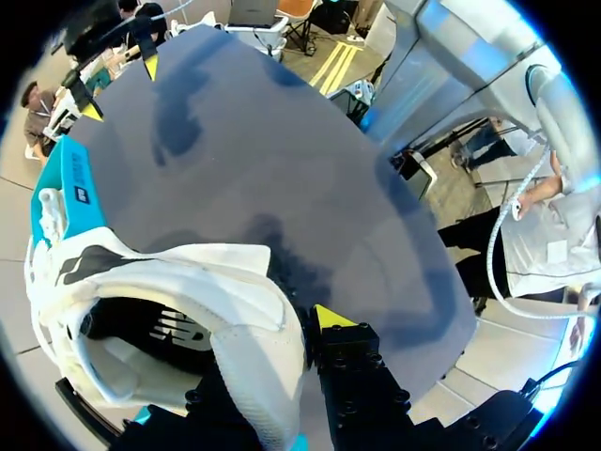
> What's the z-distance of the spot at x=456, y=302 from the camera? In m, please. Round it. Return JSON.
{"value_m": 0.42}
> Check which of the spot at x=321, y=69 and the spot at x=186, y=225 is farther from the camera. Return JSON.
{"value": "spot at x=321, y=69"}
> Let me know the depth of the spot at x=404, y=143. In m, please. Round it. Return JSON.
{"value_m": 0.69}
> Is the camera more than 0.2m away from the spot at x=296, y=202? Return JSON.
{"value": true}
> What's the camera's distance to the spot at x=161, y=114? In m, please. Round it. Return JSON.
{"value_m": 0.37}
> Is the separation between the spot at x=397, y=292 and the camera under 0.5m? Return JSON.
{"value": true}
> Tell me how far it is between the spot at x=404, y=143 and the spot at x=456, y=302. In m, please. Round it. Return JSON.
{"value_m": 0.64}
